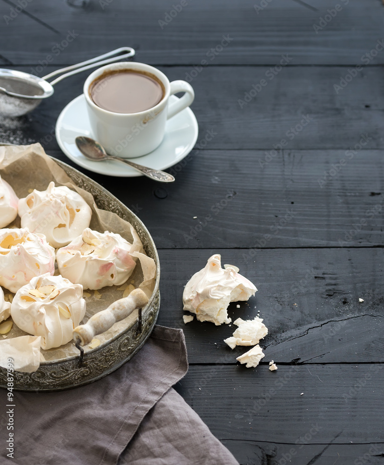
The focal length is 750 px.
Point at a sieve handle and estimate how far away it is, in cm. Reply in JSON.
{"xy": [91, 63], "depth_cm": 88.7}
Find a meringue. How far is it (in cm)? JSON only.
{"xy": [96, 259], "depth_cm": 66.3}
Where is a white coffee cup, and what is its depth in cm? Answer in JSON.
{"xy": [138, 123], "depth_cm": 74.9}
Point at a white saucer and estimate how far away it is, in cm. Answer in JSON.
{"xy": [155, 160], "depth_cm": 78.5}
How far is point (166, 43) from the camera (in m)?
0.914
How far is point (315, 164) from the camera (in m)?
0.813
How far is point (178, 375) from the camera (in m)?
0.653
